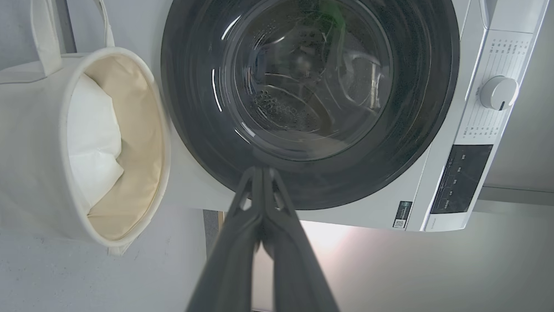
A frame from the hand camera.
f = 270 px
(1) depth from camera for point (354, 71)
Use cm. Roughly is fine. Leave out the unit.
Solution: 48
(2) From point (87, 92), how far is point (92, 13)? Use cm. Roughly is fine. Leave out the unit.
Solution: 16
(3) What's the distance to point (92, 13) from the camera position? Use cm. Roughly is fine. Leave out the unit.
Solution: 47
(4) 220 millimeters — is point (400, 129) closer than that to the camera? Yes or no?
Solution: No
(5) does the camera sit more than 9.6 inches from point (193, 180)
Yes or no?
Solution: Yes
